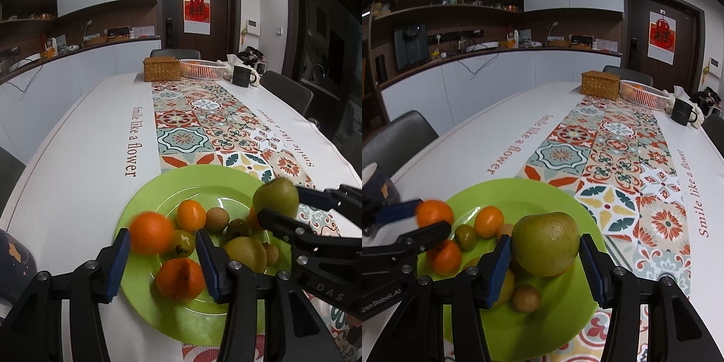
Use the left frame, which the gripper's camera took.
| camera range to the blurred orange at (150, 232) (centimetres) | 14 |
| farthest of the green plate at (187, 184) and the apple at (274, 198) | green plate |
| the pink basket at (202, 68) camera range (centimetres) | 66 |
